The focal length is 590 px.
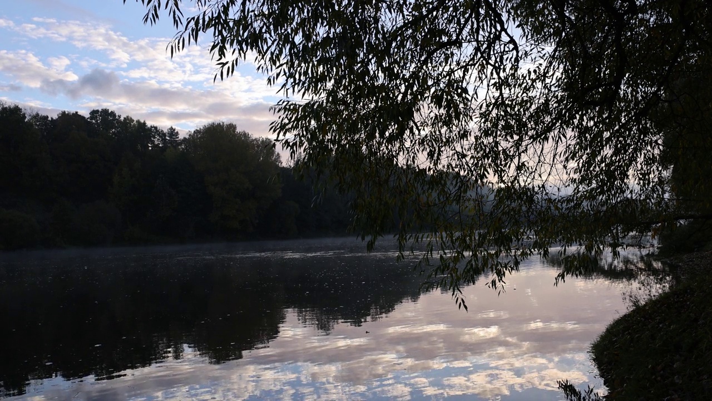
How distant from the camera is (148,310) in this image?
22297 mm

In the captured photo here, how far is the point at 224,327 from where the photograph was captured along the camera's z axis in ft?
59.9

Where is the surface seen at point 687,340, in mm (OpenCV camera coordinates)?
(5382, 2260, 9562)

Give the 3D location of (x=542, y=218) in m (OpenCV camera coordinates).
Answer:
(3.13, 0.30, 9.93)

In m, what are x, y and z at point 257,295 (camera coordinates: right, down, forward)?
(-4.27, 4.13, 25.64)

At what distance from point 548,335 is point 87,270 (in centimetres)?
3343

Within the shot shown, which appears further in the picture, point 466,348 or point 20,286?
point 20,286

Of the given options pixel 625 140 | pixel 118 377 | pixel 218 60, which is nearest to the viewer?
pixel 218 60

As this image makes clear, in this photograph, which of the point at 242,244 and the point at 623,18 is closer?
the point at 623,18

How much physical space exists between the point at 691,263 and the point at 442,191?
21627 millimetres

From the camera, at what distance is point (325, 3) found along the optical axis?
7.80 metres

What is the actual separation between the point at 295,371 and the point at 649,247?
3685cm

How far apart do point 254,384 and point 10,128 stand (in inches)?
2853

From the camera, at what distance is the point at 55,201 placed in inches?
2867

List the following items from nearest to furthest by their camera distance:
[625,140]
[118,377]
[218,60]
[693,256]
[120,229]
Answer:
[218,60], [625,140], [118,377], [693,256], [120,229]

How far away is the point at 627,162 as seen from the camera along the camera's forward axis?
982cm

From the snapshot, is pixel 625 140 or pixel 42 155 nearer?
pixel 625 140

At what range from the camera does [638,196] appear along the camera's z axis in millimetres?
10508

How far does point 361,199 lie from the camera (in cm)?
839

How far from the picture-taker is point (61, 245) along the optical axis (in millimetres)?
63062

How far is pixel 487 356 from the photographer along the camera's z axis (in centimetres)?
1330

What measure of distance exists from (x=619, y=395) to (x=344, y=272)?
26735mm

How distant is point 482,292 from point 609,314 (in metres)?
7.58
